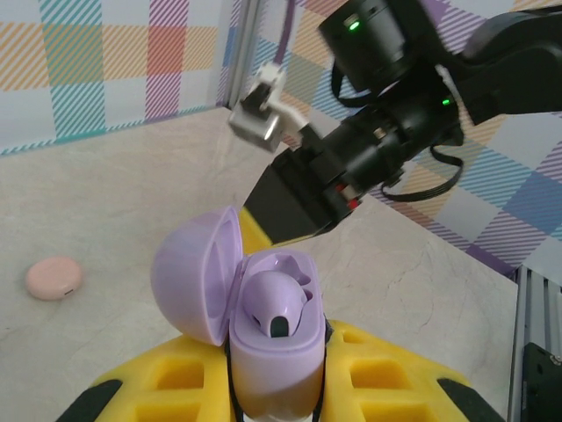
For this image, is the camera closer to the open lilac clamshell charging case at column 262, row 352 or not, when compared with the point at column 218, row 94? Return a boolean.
True
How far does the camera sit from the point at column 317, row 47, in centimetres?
72.6cm
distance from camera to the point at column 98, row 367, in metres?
0.310m
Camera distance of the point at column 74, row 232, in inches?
16.5in
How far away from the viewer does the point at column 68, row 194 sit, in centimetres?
46.4cm
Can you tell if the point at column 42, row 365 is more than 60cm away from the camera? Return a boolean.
False
